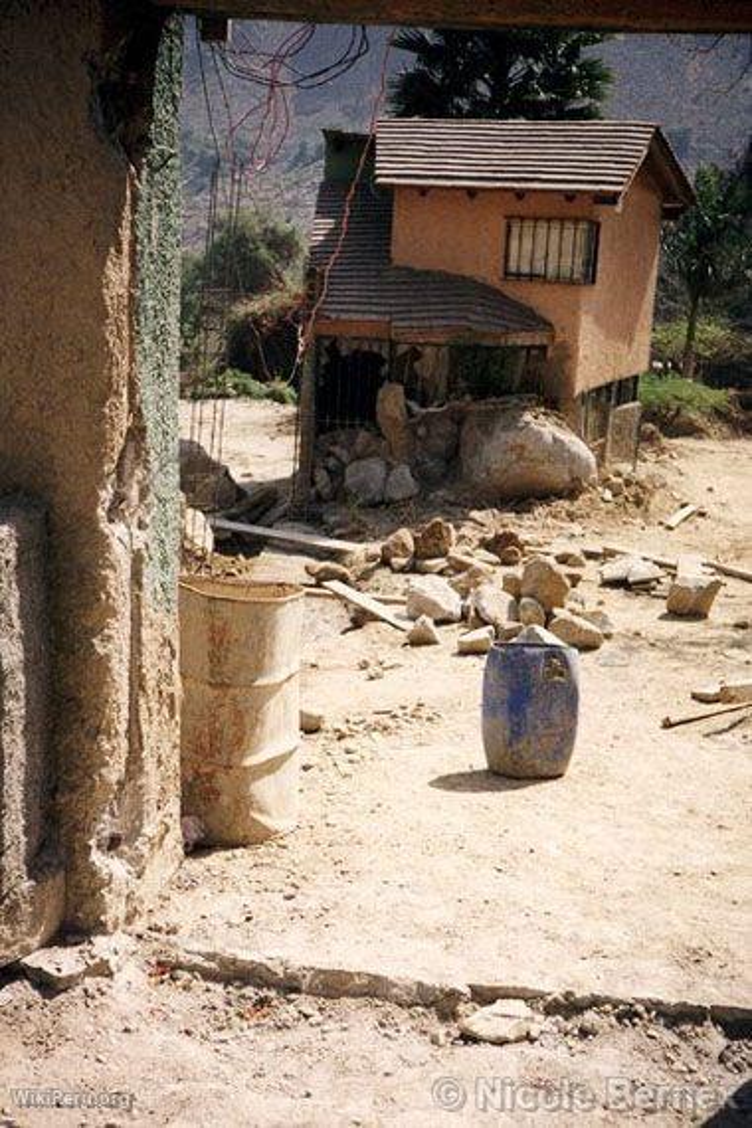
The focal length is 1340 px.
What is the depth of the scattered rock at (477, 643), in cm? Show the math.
Opposite edges: (457, 640), (494, 640)
True size ≈ 27.5 cm
Apparent size = 494 - 457 = 37 px
Distance from the camera = focal length · true size / apparent size = 1340 · 27.5 / 37 = 995.9 cm
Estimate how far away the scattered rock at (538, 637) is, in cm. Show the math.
Opposite edges: (511, 640), (564, 645)
True size ≈ 28.8 cm
Apparent size = √((564 - 511)² + (645 - 640)²) = 53 px
Distance from the camera = focal length · true size / apparent size = 1340 · 28.8 / 53 = 728.2 cm
